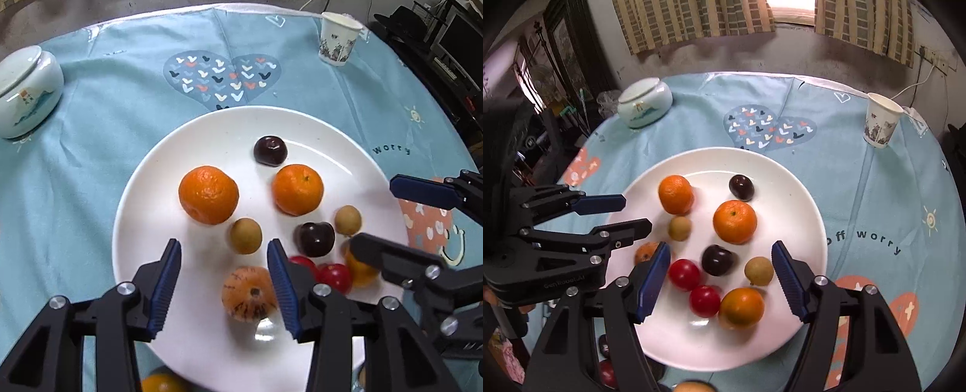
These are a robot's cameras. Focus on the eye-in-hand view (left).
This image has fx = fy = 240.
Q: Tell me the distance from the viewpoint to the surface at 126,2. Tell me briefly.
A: Approximately 23.4 in.
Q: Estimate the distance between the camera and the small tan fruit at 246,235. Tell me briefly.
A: 6.9 in or so.
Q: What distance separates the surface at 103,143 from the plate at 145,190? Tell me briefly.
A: 3.8 in or so.
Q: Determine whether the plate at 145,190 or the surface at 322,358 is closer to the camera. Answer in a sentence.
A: That's the surface at 322,358.
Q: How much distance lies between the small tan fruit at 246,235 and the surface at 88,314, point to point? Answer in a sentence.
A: That's roughly 4.9 in.
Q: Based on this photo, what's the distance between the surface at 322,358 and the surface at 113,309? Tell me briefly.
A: ~2.5 in
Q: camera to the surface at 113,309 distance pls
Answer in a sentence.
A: It's 2.5 in away.
